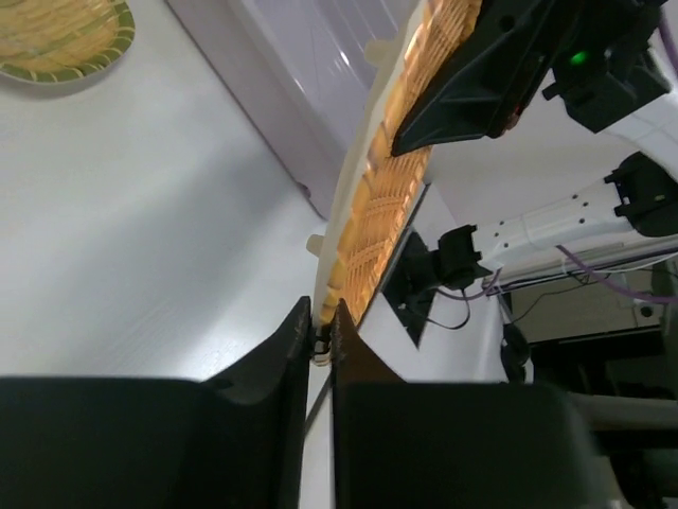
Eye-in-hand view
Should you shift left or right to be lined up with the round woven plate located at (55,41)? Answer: Left
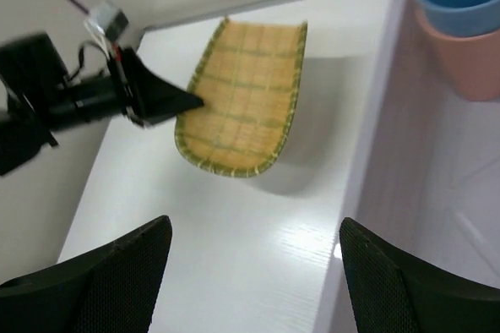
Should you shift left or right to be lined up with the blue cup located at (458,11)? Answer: Right
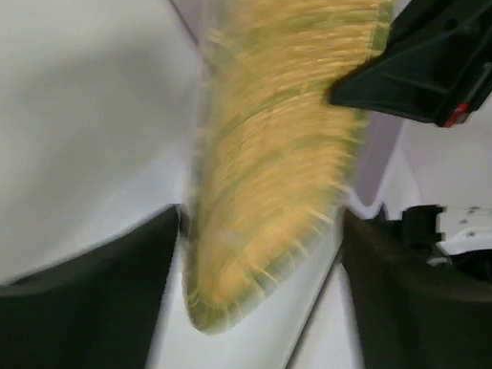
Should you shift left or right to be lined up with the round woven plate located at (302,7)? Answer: Right
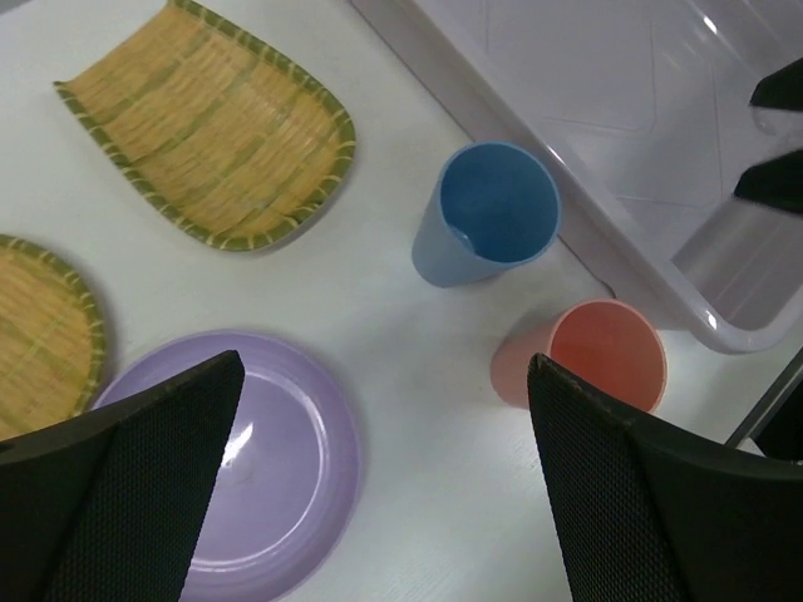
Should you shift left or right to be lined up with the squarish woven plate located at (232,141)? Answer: Left
